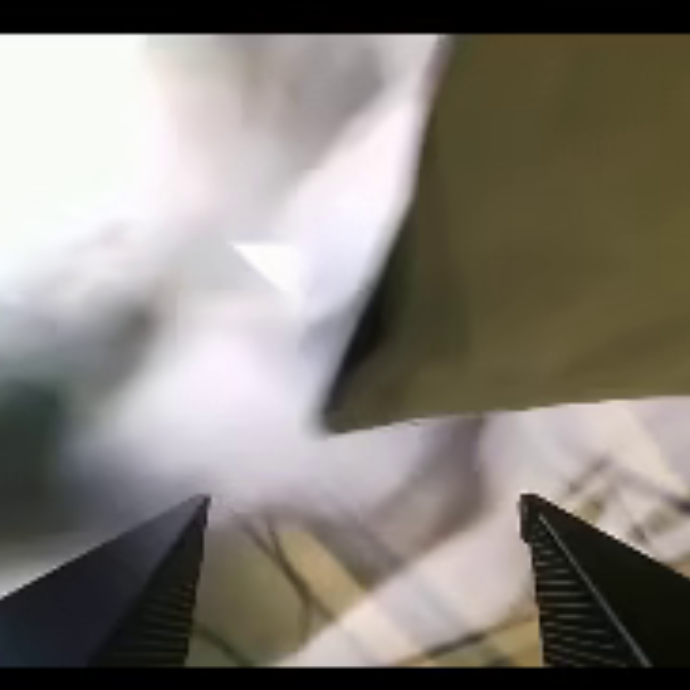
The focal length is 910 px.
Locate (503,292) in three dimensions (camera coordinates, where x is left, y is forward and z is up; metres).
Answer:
(-0.036, 0.206, 0.012)

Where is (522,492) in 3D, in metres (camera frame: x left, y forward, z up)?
(-0.050, 0.255, -0.042)

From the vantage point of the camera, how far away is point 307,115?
150 millimetres

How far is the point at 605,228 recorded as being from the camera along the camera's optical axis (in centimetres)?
21.7

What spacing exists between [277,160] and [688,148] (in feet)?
0.389

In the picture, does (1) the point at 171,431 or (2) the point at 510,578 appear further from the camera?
(2) the point at 510,578

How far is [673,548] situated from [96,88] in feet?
0.962

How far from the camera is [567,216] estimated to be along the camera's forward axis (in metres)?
0.207

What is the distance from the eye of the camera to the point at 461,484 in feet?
0.773

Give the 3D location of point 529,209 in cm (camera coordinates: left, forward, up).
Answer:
(-4.0, 19.7, 2.9)

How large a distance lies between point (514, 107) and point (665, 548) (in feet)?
0.725

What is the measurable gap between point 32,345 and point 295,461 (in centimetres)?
6.9

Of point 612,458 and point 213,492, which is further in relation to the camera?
point 612,458

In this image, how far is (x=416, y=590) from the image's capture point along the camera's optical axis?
24.8cm

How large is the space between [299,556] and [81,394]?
0.079 meters

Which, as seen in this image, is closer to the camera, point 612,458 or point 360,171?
point 360,171

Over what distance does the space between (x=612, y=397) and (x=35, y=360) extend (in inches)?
6.78

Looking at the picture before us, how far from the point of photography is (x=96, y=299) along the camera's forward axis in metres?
0.143

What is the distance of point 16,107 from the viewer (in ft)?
0.401

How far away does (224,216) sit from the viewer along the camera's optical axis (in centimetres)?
15.0

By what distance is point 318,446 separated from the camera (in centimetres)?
19.4
